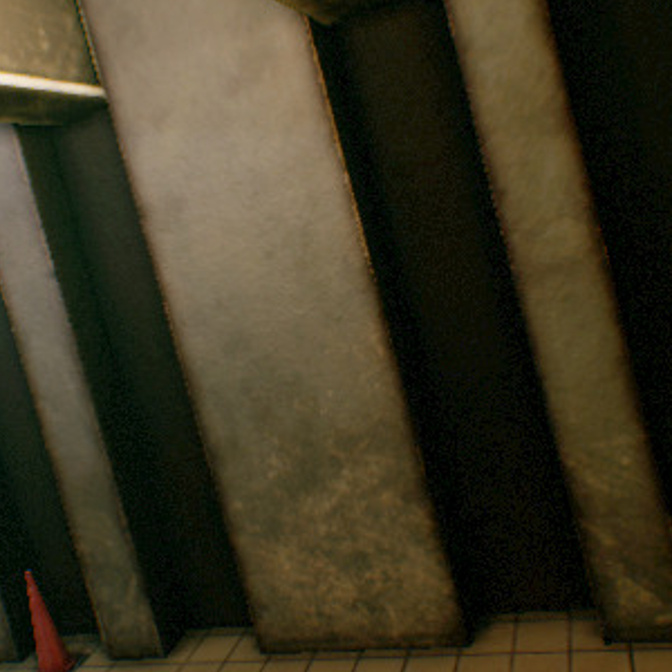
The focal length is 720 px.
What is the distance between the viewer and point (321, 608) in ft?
17.1

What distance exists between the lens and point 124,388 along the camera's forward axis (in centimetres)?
573

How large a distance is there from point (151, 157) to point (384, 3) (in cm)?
186

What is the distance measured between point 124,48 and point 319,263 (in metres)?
1.99

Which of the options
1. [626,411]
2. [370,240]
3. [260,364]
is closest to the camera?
[626,411]

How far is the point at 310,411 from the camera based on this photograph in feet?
16.0

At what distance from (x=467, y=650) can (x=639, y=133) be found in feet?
11.2

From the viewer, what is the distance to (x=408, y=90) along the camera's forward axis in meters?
4.52

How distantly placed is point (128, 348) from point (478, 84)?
10.8ft

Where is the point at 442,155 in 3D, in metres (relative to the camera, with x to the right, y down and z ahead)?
(0.68, -1.18, 4.56)

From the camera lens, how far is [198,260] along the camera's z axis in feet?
16.0

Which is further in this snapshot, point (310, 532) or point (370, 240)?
point (310, 532)

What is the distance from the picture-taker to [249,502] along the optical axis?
5.20 meters

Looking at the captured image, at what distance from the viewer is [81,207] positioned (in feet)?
17.9

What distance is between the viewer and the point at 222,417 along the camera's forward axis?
201 inches

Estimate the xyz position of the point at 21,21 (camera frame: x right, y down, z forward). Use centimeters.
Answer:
(-205, -205, 439)

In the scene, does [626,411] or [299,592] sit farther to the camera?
[299,592]

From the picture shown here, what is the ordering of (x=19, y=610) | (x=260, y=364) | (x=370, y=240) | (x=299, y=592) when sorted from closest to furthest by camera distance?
(x=370, y=240) < (x=260, y=364) < (x=299, y=592) < (x=19, y=610)

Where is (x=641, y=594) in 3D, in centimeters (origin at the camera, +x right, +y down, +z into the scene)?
(180, 150, 449)

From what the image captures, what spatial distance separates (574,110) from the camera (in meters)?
4.27

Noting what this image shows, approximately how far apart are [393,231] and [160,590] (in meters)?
3.35

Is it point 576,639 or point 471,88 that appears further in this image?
point 576,639

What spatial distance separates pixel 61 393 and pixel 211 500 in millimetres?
1422
